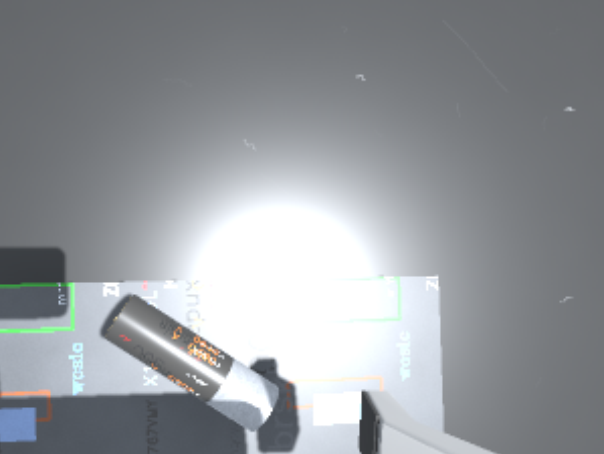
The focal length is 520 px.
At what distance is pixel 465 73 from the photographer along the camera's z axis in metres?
0.27

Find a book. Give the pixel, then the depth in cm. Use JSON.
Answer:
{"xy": [178, 452], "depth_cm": 20.3}

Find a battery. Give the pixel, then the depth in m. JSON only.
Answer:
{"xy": [192, 364], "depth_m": 0.189}

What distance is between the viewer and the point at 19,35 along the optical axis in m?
0.22

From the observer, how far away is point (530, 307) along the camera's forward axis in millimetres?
263

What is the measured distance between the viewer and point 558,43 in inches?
11.17

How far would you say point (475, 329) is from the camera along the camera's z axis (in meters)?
0.26

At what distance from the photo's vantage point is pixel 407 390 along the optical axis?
231 mm

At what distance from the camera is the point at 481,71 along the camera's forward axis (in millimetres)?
271
